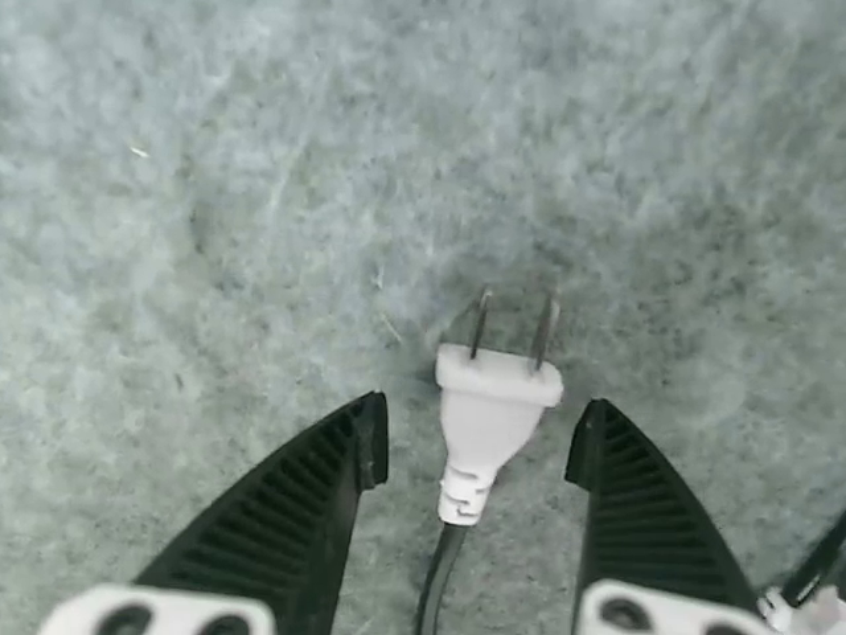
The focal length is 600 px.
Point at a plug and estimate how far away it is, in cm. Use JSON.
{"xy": [497, 393], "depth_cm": 12.4}
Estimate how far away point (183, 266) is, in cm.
12.1
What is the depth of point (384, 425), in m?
0.122
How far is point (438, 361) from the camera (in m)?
0.128
